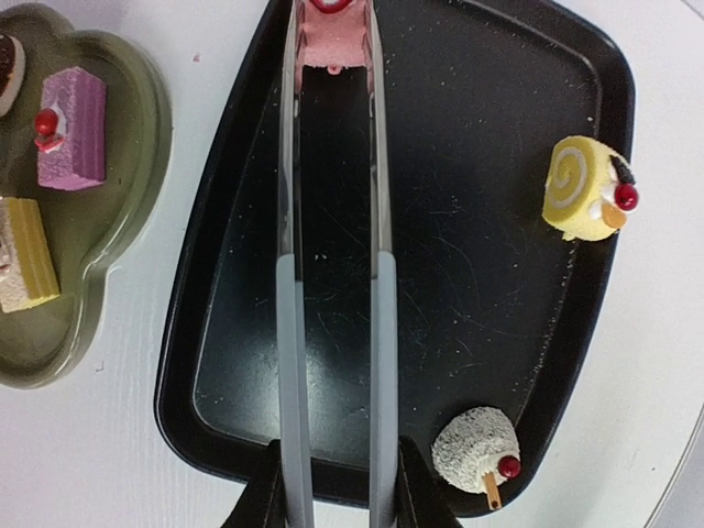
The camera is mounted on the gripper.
- Camera-to-spot at (x=251, y=333) range?
- approximately 8 in
- Need to know the nearer one: the spot at (x=89, y=167) or the spot at (x=118, y=325).
- the spot at (x=89, y=167)
- what depth is the spot at (x=55, y=462) at
- approximately 8 in
